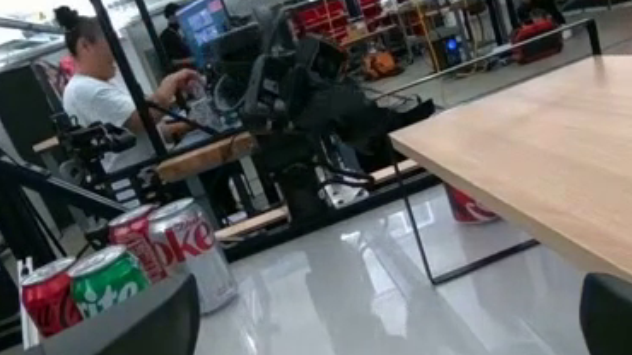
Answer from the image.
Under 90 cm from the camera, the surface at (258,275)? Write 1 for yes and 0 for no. 1
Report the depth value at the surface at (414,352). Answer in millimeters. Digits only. 426
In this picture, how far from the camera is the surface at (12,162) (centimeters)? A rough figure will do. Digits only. 74
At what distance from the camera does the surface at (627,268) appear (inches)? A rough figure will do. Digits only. 7
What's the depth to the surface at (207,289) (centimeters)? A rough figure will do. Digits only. 63
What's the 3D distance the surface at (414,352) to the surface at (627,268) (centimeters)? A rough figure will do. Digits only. 27
